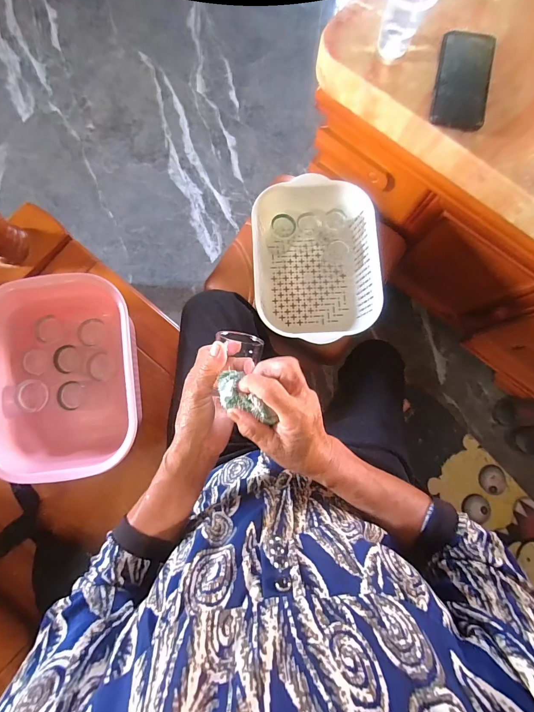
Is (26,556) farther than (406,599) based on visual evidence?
Yes

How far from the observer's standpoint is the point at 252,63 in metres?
1.204

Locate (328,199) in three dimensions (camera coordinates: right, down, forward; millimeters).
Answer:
(115, -291, 611)

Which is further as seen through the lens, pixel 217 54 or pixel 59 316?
pixel 217 54

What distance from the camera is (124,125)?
1095 mm

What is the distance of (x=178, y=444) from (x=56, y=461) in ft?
1.198

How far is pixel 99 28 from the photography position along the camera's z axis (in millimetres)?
1179

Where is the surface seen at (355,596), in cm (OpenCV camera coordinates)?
(6.2, 16.7, 22.6)

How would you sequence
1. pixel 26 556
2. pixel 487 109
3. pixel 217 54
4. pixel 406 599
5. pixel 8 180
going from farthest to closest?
1. pixel 217 54
2. pixel 8 180
3. pixel 26 556
4. pixel 487 109
5. pixel 406 599

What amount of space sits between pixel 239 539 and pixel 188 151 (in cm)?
118.9

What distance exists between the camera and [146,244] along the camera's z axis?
3.378 ft

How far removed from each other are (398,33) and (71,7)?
4.589 ft

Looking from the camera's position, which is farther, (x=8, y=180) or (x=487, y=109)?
(x=8, y=180)

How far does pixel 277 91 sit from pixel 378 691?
1506 millimetres

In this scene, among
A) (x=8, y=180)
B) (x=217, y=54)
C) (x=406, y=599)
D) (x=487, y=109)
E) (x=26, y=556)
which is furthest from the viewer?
(x=217, y=54)

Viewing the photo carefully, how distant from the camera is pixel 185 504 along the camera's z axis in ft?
1.105

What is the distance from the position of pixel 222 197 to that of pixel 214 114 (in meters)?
0.315

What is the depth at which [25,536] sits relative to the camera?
0.580 metres

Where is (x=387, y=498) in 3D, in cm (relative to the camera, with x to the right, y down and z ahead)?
(12.4, 14.7, 33.6)

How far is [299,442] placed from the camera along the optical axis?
0.973ft

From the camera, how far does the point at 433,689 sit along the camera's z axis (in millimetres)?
174

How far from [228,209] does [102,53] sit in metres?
0.739

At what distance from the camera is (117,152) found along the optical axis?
107.4cm
